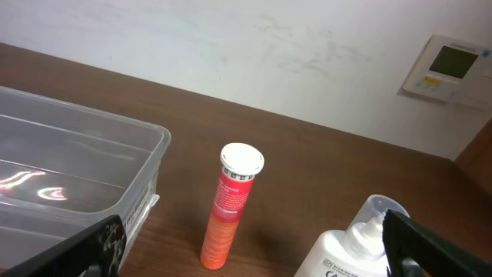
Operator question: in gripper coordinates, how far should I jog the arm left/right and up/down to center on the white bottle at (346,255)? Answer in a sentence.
It's 7.7 centimeters right and 8.6 centimeters down.
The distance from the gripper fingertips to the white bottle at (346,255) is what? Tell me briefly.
Roughly 13.1 centimeters.
